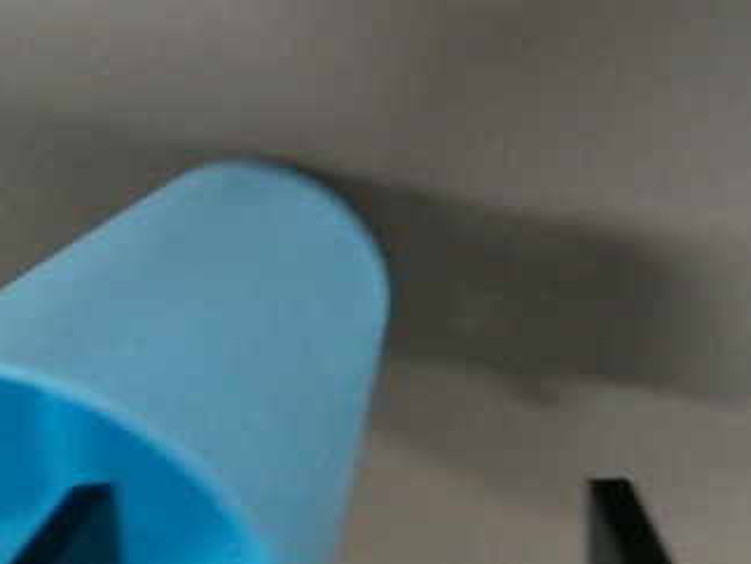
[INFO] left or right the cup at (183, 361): Left
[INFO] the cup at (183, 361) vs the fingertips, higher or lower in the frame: Higher
